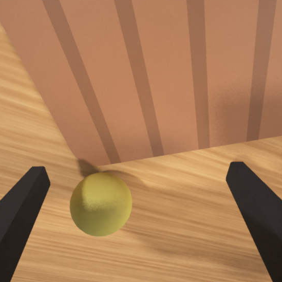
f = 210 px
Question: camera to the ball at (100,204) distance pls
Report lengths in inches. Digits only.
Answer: 4.6

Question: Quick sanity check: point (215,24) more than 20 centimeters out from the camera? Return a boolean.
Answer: false

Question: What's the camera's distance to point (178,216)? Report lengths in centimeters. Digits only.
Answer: 18.1

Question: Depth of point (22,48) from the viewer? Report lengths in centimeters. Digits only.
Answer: 9.9

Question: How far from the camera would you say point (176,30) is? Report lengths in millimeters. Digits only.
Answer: 94

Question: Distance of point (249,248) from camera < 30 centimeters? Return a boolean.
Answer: true

